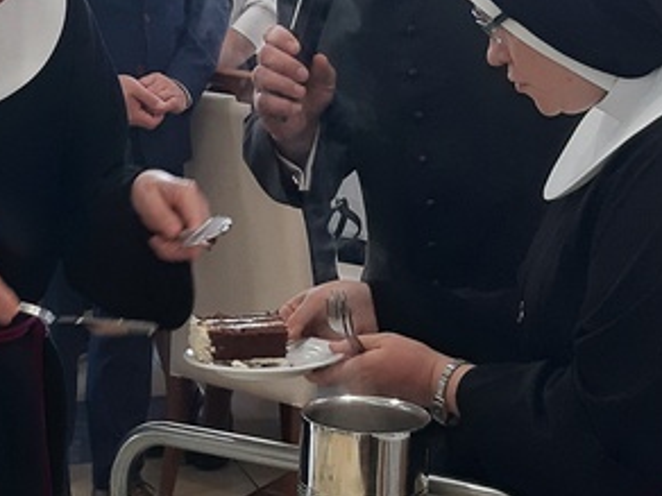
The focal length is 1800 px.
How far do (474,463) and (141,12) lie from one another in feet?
9.08

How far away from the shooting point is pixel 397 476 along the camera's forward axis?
6.31 feet

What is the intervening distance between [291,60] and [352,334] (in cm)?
58

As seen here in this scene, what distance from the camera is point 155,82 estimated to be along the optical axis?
4.49 metres

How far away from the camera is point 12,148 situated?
7.93 ft

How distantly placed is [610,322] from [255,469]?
3.32 meters

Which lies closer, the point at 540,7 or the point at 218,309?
the point at 540,7

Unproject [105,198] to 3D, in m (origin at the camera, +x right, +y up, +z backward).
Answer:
(-0.31, 0.07, -2.49)

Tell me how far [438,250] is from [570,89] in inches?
27.0

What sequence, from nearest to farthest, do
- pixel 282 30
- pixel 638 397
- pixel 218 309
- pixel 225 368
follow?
1. pixel 638 397
2. pixel 225 368
3. pixel 282 30
4. pixel 218 309

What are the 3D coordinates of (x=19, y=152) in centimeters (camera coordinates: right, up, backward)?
(-42, 13, -243)

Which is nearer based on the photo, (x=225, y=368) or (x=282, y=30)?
(x=225, y=368)

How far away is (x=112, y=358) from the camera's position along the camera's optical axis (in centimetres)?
476

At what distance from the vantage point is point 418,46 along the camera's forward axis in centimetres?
285

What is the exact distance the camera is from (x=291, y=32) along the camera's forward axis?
2.96 meters

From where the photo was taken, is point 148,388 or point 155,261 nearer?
point 155,261

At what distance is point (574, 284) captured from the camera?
2.18 m

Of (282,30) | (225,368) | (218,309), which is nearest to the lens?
(225,368)

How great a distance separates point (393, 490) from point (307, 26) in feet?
4.25

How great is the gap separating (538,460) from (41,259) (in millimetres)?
801

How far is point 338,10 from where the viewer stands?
2.99m

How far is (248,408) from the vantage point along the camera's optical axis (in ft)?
18.6

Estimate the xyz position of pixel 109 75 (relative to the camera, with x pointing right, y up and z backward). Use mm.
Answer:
(-319, 249, -2578)
